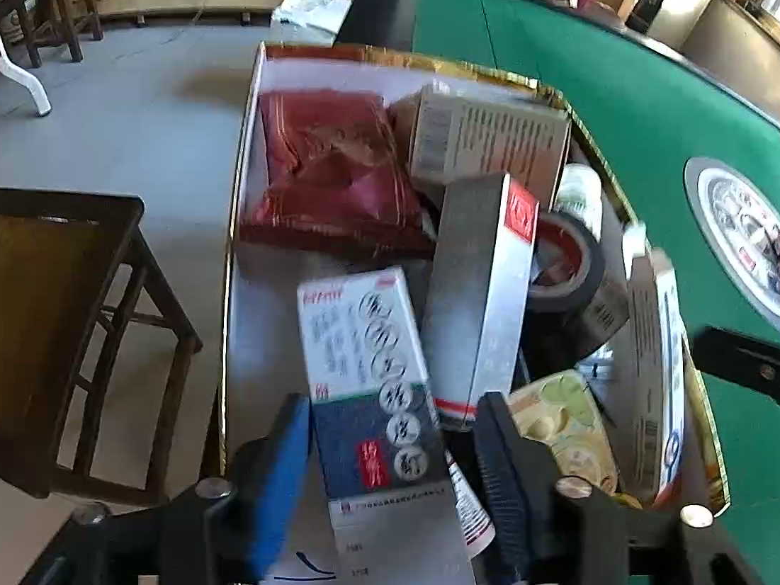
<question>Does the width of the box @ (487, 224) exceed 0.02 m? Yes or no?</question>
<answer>yes</answer>
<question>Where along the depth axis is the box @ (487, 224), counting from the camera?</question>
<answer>155 mm</answer>
